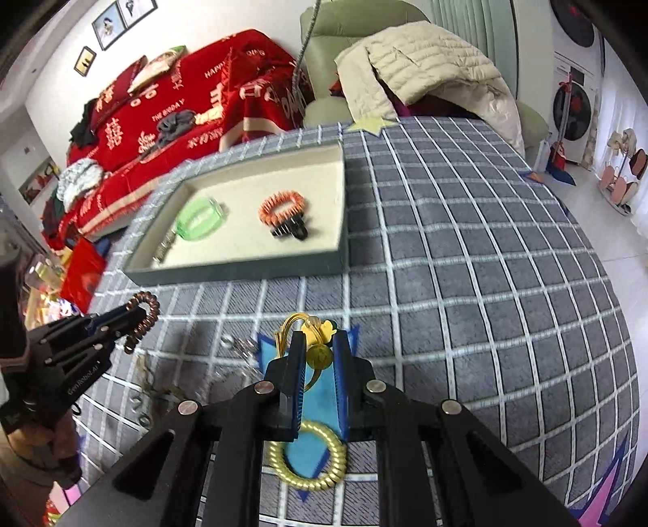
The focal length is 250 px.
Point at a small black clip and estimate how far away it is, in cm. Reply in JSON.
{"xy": [293, 226], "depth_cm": 25.5}
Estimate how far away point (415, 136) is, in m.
0.359
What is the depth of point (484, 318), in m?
0.168
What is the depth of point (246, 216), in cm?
30.8
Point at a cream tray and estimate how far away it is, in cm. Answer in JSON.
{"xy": [241, 249], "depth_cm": 27.1}
